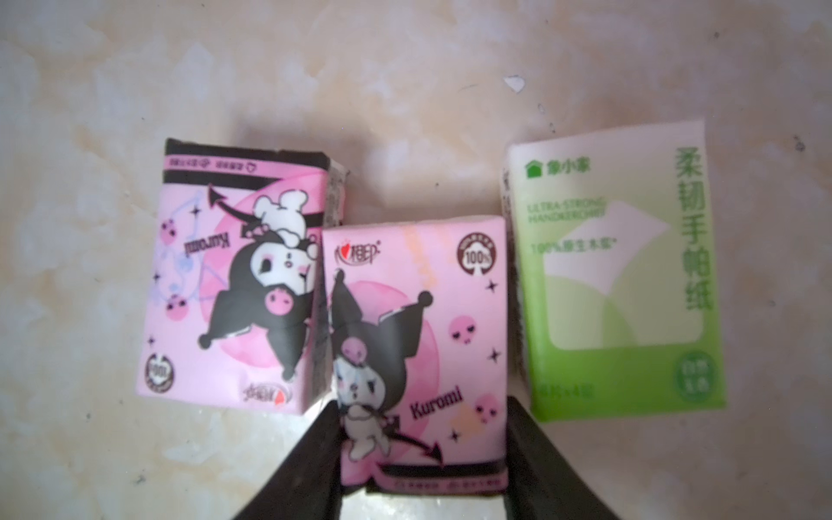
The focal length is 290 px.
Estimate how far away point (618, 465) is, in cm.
10.0
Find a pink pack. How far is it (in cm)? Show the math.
Pixel: (414, 278)
Opposite edges: (333, 366), (505, 353)
Apparent size = √((505 - 333)² + (366 - 353)²) = 172 px
Actual size ≈ 4.7 cm
Depth = focal length × actual size / apparent size = 290 × 4.7 / 172 = 7.9 cm
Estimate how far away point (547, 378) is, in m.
0.077
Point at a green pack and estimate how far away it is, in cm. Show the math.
Pixel: (611, 193)
Opposite edges: (520, 281), (714, 263)
Apparent size = √((714 - 520)² + (281 - 263)²) = 195 px
Actual size ≈ 4.9 cm
Depth = focal length × actual size / apparent size = 290 × 4.9 / 195 = 7.3 cm
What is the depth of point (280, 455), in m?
0.107
